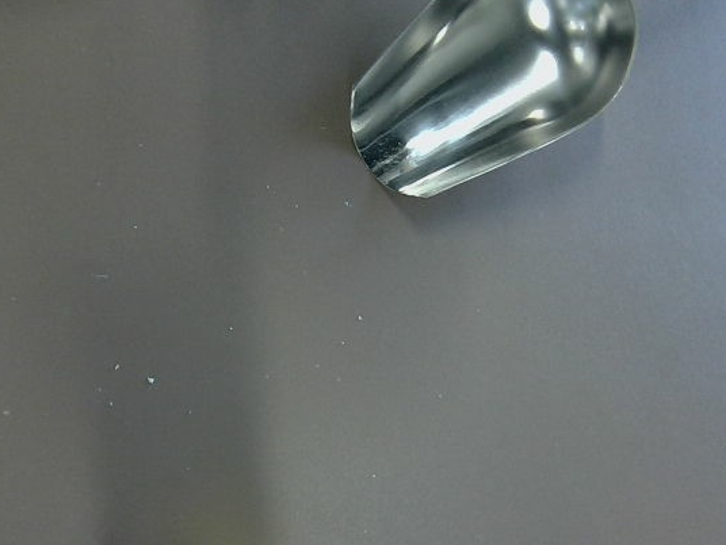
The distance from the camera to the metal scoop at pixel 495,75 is 32.0 cm.
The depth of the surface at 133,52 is 34.1 cm.
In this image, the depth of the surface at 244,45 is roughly 34.3 cm.
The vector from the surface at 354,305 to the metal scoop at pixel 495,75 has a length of 14.0 cm.
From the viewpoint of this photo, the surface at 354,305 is 34.4 cm away.
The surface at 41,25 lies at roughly 33.9 cm from the camera.
